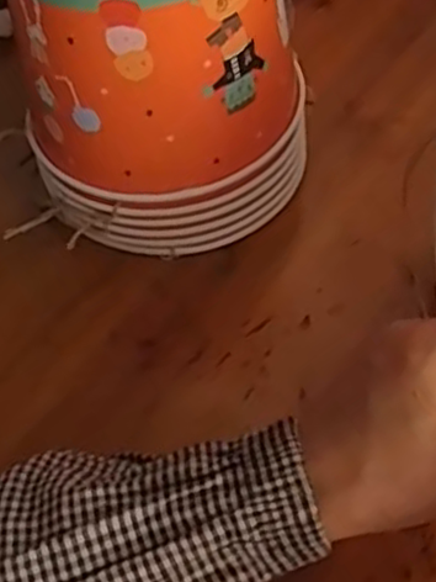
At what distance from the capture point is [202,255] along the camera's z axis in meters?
0.467

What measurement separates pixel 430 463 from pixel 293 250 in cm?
19.8

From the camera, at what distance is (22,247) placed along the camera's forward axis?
1.565ft

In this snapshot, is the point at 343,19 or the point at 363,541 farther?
the point at 343,19

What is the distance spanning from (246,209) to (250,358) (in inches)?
3.56

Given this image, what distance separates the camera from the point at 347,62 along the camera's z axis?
22.13 inches

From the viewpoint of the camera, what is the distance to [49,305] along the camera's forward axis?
454 mm

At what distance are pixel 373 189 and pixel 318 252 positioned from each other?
0.062m

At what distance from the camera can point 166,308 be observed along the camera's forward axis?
444mm

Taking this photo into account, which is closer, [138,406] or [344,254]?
[138,406]

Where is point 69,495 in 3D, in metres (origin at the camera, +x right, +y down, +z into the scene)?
(-0.055, 0.075, 0.304)

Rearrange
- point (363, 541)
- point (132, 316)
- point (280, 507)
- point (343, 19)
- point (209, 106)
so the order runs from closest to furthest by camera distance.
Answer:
point (280, 507) → point (363, 541) → point (209, 106) → point (132, 316) → point (343, 19)

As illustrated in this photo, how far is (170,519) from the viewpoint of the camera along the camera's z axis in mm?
295

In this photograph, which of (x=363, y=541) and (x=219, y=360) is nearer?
(x=363, y=541)

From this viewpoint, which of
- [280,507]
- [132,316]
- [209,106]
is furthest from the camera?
[132,316]

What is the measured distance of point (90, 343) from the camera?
0.435 meters

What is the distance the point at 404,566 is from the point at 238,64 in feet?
0.804

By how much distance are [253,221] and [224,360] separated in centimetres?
9.1

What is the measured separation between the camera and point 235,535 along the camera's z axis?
0.954 ft

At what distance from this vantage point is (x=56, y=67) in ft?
1.285

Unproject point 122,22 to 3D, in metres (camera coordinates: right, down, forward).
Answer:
(-0.043, -0.121, 0.360)

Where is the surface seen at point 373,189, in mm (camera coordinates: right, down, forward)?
(96, -63, 491)

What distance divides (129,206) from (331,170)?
0.455ft
